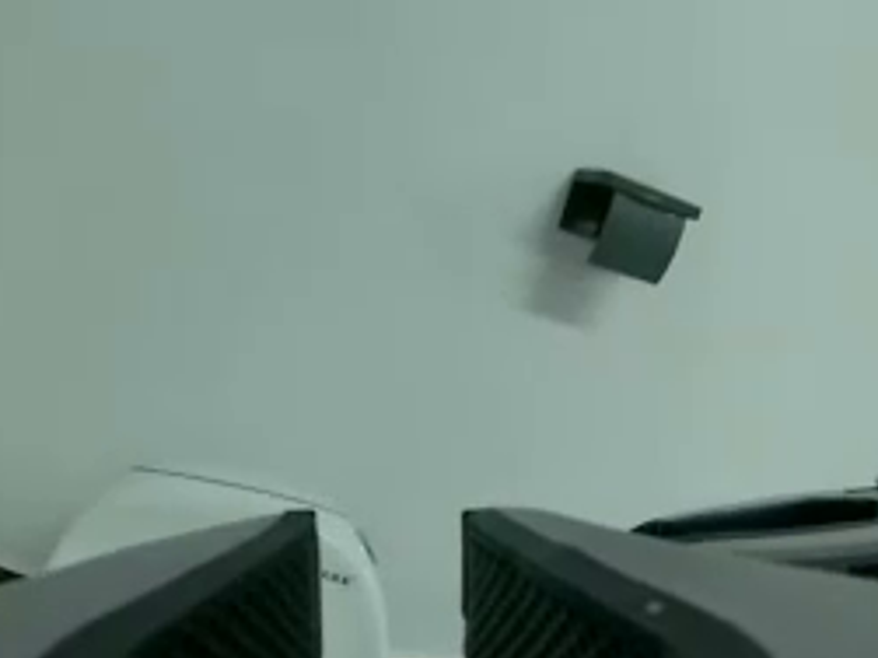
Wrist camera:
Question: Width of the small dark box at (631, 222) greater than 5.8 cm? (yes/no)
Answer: Yes.

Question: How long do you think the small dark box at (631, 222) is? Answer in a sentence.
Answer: The object referred to as the small dark box at (631, 222) is roughly 18.3 cm long.

